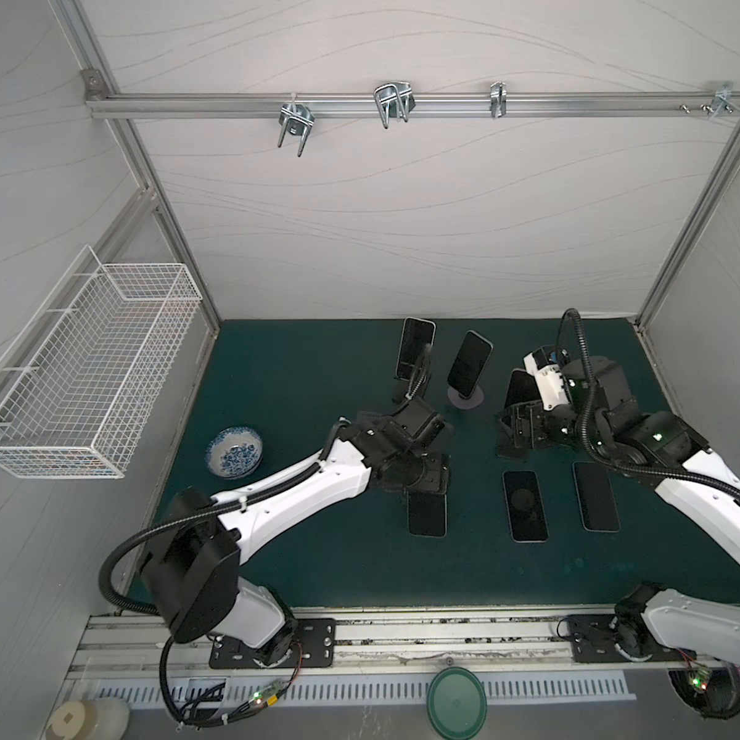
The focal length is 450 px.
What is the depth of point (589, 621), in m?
0.769
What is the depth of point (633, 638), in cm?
66.4
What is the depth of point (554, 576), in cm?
82.3
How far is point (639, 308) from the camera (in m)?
1.268
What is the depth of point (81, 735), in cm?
59.9
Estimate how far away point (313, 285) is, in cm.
116.2
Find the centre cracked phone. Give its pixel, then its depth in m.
(527, 517), 0.886 m
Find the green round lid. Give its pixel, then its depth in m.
(457, 697), 0.620 m
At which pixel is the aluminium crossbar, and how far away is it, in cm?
(695, 104), 81.7 cm
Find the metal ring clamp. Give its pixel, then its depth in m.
(498, 106), 0.800 m
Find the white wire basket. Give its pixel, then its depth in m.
(74, 394), 0.694 m
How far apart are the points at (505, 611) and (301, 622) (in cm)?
35.2
